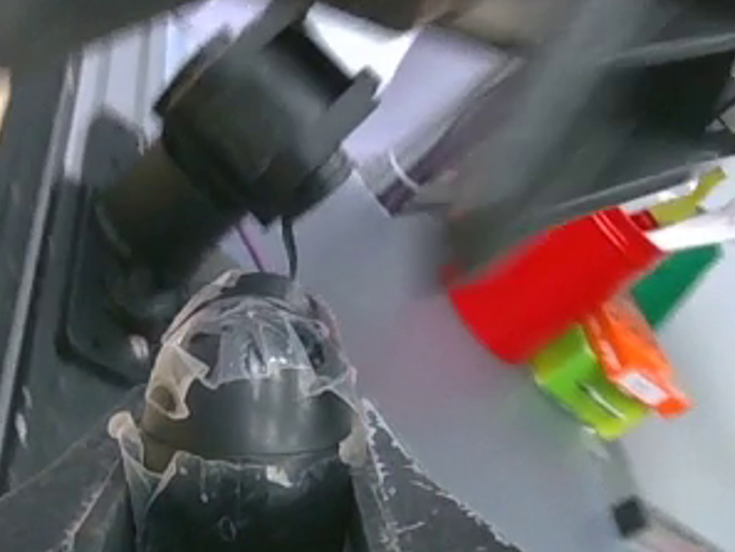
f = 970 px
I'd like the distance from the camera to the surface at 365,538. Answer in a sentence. The distance from the camera to the surface at 365,538 is 9.0 cm.
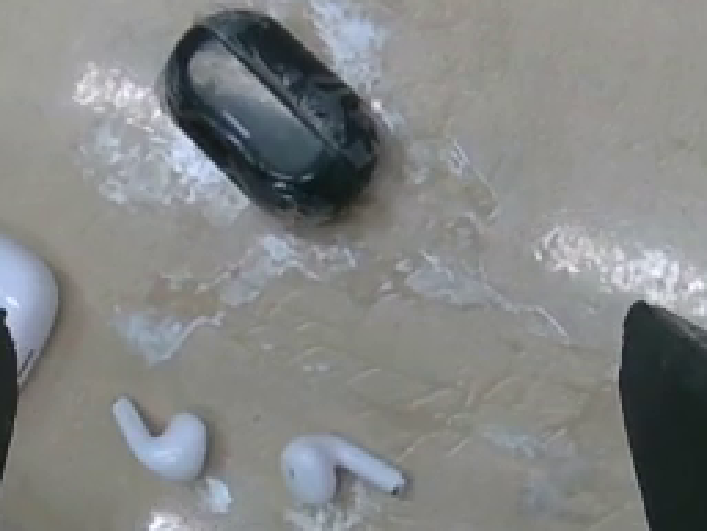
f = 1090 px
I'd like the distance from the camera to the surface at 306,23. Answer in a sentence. The distance from the camera to the surface at 306,23 is 30.7 cm.
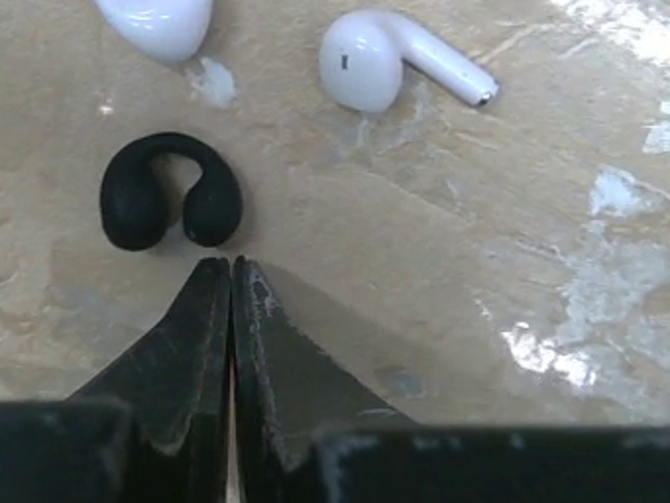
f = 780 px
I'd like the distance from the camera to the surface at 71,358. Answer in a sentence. The distance from the camera to the surface at 71,358 is 16.2 cm.
